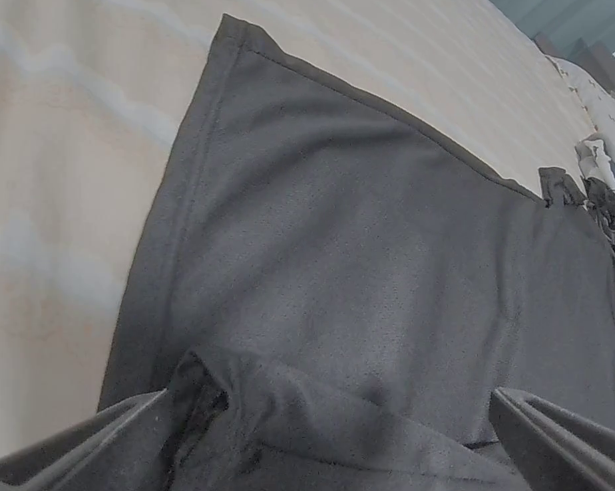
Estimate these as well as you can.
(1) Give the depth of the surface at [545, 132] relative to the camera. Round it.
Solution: Its depth is about 51cm.
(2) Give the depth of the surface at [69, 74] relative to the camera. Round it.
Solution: Its depth is about 13cm.
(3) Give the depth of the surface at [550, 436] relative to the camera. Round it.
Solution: Its depth is about 6cm.
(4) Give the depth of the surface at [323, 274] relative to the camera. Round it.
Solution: Its depth is about 15cm.
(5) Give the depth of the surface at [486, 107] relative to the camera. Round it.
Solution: Its depth is about 38cm.
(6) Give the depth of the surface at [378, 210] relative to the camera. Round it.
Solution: Its depth is about 19cm.
